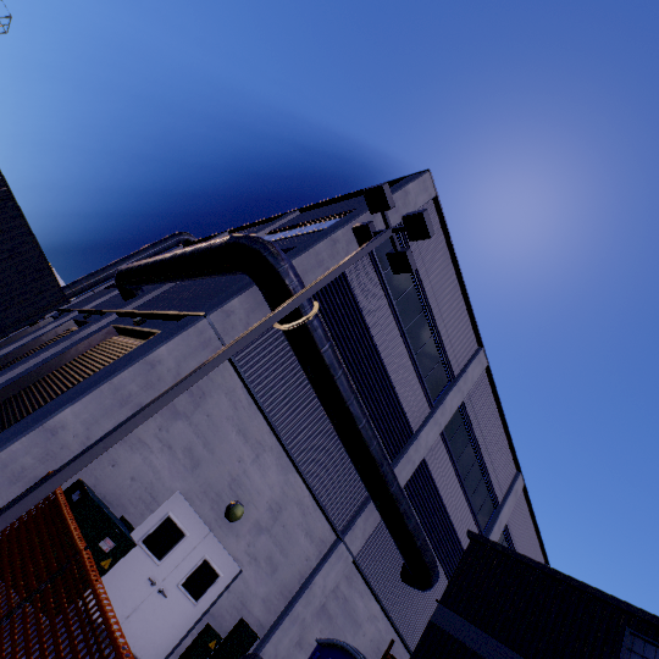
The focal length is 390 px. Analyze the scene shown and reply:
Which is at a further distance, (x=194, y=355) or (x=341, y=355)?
(x=341, y=355)

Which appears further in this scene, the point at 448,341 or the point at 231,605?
the point at 448,341

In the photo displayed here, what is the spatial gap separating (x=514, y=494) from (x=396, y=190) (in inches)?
650

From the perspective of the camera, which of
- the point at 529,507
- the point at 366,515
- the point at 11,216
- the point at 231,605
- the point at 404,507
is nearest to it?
the point at 11,216

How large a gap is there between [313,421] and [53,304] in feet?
25.6

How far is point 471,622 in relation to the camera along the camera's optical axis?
10209 millimetres

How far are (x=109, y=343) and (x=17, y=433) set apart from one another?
6488 millimetres

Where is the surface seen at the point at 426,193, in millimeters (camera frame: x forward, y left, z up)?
(14053, -3593, 5027)

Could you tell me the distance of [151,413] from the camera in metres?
6.47

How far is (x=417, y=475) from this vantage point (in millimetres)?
14793

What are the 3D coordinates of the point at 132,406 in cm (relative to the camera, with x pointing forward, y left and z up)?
(799, 391, -152)

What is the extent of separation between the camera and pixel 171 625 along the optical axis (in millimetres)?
9077

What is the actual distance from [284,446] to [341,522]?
12.4 ft

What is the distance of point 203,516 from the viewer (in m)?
9.31

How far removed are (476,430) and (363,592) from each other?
27.0 feet

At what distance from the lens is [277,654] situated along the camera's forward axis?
1064 centimetres

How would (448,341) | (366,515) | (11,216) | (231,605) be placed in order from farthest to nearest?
(448,341)
(366,515)
(231,605)
(11,216)

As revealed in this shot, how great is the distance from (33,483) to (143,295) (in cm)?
970

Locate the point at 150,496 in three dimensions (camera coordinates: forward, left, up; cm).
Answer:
(852, 376, -350)

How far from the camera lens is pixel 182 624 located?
9239 mm

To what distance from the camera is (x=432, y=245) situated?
14.8 m

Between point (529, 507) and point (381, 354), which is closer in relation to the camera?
point (381, 354)

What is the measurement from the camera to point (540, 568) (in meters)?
10.5
